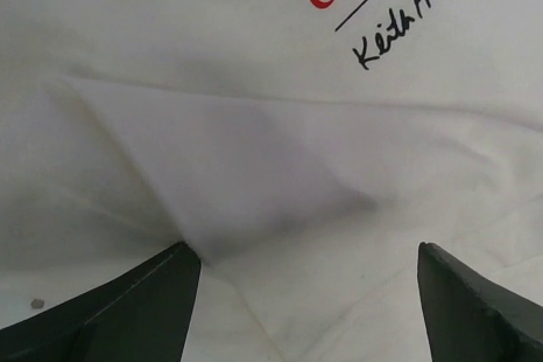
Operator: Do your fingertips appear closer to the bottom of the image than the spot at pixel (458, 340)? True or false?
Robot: false
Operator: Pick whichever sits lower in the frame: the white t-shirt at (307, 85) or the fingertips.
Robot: the fingertips
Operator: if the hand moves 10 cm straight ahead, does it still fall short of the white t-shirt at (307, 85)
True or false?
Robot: false
